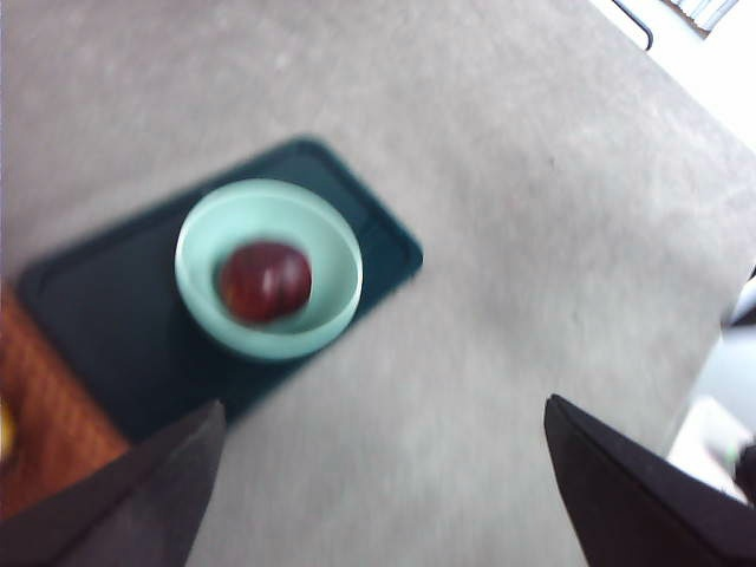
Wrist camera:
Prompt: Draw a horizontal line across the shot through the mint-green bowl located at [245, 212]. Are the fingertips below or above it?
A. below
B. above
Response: A

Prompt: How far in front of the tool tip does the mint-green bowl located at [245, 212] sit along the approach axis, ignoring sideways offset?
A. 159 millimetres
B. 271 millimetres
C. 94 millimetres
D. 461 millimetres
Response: B

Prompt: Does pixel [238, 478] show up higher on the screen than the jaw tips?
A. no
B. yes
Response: A

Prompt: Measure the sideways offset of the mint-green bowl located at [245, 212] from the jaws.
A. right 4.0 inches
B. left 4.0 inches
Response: B

